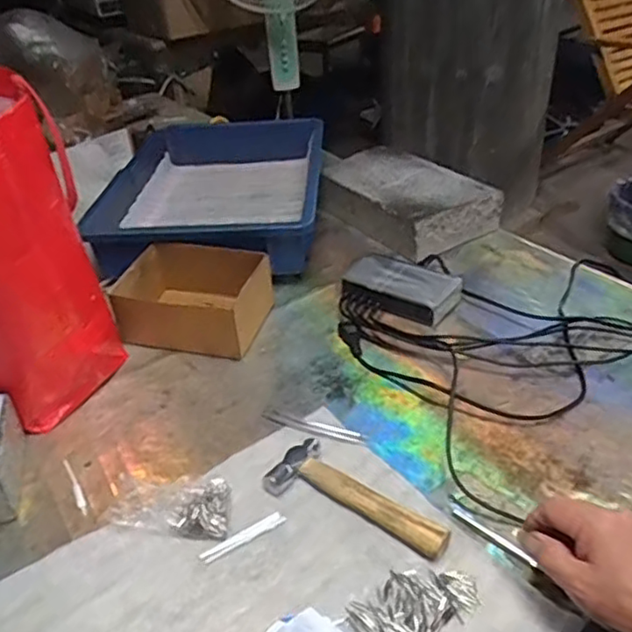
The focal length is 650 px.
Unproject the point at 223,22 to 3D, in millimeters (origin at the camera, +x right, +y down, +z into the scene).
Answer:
(-203, -643, 1417)

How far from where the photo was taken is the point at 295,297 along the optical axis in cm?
77.0

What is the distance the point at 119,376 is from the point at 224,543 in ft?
0.82

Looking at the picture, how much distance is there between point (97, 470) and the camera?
0.58 meters

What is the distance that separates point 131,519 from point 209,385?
7.18 inches

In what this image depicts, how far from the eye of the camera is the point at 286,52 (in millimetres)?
1359

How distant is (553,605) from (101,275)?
23.33 inches

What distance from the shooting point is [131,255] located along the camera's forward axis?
0.78 metres

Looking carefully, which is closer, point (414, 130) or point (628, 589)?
point (628, 589)

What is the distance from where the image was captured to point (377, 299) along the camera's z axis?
73.8 cm

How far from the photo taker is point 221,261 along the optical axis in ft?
2.44

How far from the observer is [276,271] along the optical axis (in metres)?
0.78

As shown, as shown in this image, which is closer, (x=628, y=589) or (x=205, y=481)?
(x=628, y=589)

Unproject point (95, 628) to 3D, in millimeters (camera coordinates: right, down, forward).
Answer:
(-157, 223, 461)

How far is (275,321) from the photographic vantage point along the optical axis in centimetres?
74.6

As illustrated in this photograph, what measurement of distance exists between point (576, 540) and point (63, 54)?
1.21 m

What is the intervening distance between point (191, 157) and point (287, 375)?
539 mm

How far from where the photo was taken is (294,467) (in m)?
0.56

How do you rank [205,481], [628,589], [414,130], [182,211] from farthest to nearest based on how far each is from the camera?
1. [414,130]
2. [182,211]
3. [205,481]
4. [628,589]

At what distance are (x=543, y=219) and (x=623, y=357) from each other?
4.096 feet

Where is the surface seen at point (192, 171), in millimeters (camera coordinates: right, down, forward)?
(-199, -233, 1042)

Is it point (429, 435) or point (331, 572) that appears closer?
point (331, 572)

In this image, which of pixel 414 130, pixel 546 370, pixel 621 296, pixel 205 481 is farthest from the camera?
pixel 414 130
